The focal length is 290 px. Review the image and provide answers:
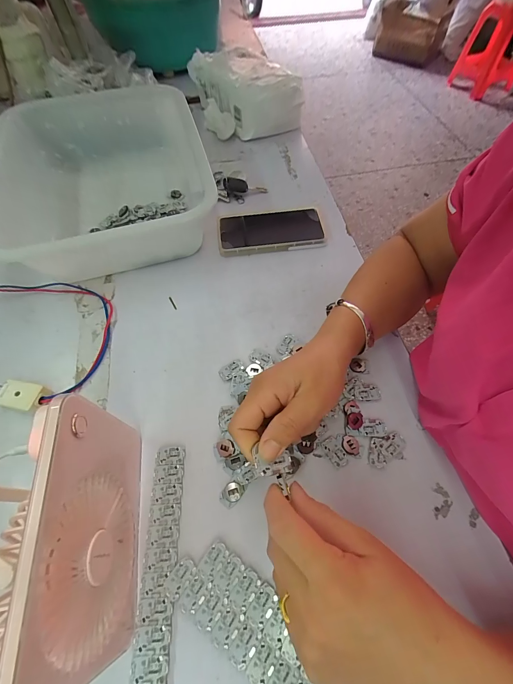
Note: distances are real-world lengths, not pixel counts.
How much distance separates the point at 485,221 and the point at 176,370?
33.8 cm

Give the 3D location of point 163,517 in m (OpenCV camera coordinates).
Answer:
(-0.089, 0.169, 0.277)

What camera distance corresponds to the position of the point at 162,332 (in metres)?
0.397

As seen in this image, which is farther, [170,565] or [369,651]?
[170,565]

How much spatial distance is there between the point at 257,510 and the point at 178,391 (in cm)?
15.8

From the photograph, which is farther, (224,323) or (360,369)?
(224,323)

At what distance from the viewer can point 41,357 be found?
0.390 meters

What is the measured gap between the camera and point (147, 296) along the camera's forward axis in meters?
0.434

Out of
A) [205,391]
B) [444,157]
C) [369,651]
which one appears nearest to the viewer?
[369,651]

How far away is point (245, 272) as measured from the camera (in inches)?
17.57

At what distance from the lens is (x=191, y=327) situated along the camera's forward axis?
0.395 metres

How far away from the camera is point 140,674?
0.720 ft

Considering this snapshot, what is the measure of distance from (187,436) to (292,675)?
0.214 meters

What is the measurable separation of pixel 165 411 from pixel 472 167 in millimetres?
393

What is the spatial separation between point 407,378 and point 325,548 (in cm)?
23.9

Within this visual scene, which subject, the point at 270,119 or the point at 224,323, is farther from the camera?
the point at 270,119

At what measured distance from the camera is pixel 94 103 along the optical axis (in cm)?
57.0

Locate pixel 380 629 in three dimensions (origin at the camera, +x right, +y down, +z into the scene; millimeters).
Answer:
(64, 149, 142)

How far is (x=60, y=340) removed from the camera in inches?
15.82

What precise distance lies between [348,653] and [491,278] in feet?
0.832

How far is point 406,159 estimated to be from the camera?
1.780m

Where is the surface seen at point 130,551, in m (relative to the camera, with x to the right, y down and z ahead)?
(-0.115, 0.192, 0.263)

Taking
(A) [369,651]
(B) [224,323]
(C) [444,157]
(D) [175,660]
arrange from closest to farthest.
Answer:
(A) [369,651], (D) [175,660], (B) [224,323], (C) [444,157]
